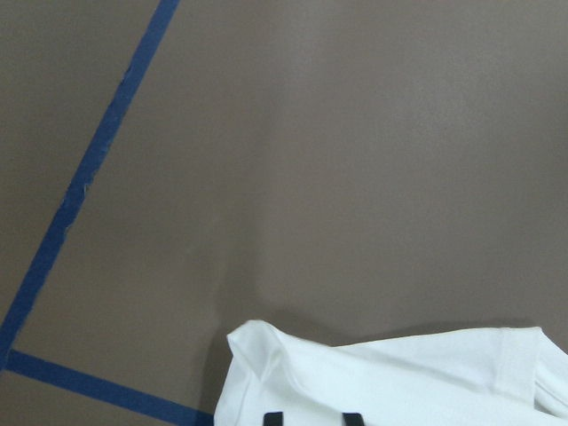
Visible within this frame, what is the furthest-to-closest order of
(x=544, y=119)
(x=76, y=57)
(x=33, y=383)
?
(x=544, y=119) → (x=76, y=57) → (x=33, y=383)

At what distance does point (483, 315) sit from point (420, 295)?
0.141 ft

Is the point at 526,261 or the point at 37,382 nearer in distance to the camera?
the point at 37,382

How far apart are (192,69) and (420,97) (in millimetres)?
144

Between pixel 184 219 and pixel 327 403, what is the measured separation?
126mm

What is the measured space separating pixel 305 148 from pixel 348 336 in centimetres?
11.1

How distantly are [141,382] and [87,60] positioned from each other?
175 millimetres

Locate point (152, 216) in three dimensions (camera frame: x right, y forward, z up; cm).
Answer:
(-7.1, 22.2, -0.1)

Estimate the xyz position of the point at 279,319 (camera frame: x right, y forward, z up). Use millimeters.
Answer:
(-3, 228, -57)

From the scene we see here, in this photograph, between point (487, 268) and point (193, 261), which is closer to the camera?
point (193, 261)

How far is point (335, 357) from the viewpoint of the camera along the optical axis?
22.7 centimetres

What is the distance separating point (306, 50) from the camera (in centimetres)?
25.4

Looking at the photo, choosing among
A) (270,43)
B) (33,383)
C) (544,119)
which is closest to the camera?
(33,383)

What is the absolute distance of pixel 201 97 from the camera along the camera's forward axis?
237 millimetres

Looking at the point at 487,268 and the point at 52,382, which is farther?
the point at 487,268

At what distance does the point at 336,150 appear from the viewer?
0.816ft

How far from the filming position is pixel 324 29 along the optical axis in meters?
0.259

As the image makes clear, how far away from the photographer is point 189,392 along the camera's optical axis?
214 mm

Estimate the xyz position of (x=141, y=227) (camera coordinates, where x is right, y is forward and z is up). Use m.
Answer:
(-0.076, 0.221, -0.007)

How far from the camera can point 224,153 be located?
23.5 centimetres

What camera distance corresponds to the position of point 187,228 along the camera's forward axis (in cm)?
22.5

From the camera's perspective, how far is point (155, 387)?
211 millimetres

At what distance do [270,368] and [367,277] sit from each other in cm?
7.6
